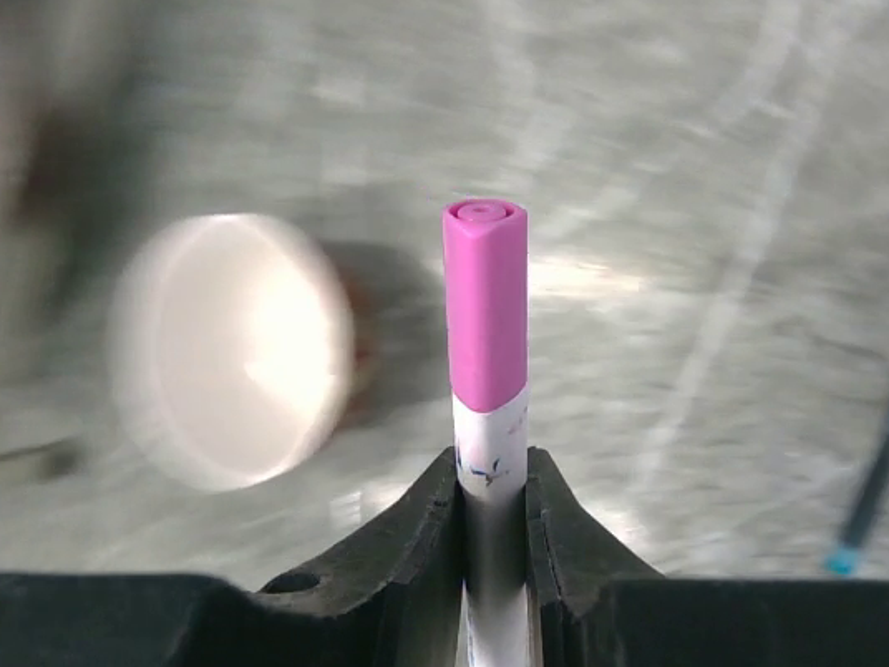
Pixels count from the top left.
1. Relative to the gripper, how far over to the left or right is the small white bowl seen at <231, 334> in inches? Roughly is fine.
Around 5 inches left.
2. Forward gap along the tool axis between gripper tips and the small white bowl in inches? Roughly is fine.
It's 6 inches.
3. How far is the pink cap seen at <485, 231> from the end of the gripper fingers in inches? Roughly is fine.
approx 3 inches
